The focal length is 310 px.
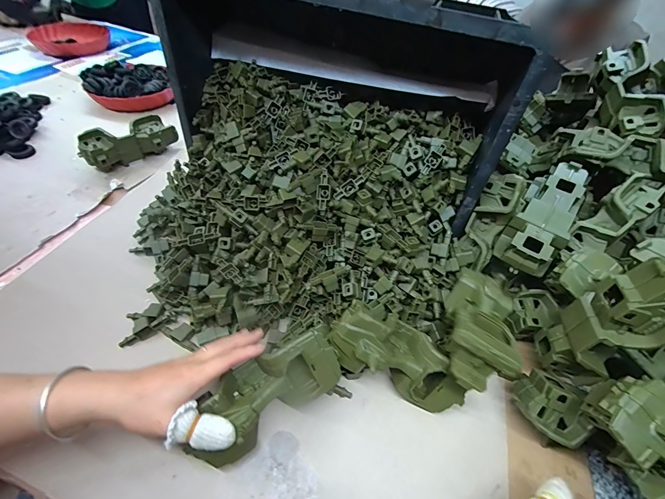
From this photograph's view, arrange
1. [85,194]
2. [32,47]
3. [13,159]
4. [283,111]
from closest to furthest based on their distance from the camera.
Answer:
[283,111], [85,194], [13,159], [32,47]

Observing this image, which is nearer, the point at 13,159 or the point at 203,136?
the point at 203,136

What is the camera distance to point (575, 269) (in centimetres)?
40.3

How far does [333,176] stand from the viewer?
47.8cm

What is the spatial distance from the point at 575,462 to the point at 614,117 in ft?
1.71

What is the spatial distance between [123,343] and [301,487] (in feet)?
0.97

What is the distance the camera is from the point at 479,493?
35.2 centimetres

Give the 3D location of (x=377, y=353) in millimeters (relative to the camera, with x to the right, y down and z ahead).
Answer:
(52, 120, 358)

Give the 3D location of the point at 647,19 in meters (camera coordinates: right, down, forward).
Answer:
(1.838, -1.340, 1.808)

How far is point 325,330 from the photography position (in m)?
0.40

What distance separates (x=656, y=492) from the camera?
11.90 inches

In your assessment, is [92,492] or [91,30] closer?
[92,492]

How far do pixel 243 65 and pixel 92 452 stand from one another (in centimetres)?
58.8

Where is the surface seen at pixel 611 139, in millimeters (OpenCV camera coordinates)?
(425, -168, 473)

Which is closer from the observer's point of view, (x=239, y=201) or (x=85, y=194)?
(x=239, y=201)

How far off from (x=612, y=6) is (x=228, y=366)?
4.152ft

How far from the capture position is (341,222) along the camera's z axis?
1.596 ft

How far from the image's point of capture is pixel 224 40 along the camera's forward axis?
538 mm

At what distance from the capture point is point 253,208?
1.536 feet

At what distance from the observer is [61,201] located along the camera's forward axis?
2.043 ft

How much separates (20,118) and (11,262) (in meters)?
0.48

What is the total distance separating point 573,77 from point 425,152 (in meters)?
0.33

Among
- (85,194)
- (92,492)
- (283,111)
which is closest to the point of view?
(92,492)
